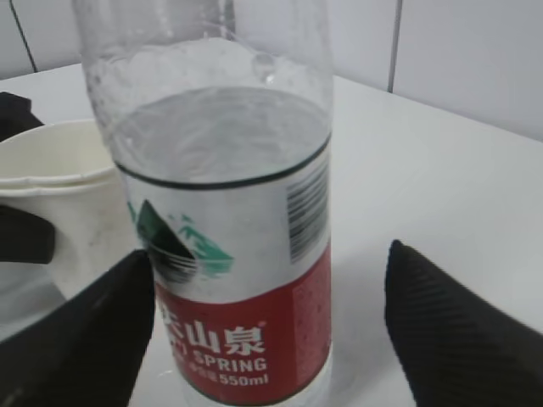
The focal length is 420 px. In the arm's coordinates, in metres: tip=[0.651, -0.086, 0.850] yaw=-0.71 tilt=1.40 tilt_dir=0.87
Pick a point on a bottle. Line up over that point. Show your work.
Bottle: pixel (238, 281)
Where the gripper would land: (269, 275)
Gap right in the picture ≈ -0.008 m
Gap up in the picture ≈ -0.009 m
Picture right, in the arm's axes = (cos(yaw), sin(yaw)) = (cos(-0.71), sin(-0.71)) = (0.758, -0.652)
Picture up, in the arm's axes = (-sin(yaw), cos(yaw)) = (0.652, 0.758)
Move = gap right · picture right + gap up · picture up = -0.008 · (0.758, -0.652) + (-0.009) · (0.652, 0.758) = (-0.012, -0.002) m
Goal = tip + move = (0.651, -0.086) + (-0.012, -0.002) = (0.639, -0.088) m
Distance to move = √((-0.012)² + (-0.002)²) = 0.012 m
Already lined up (within 0.02 m)? 0.012 < 0.02, so yes
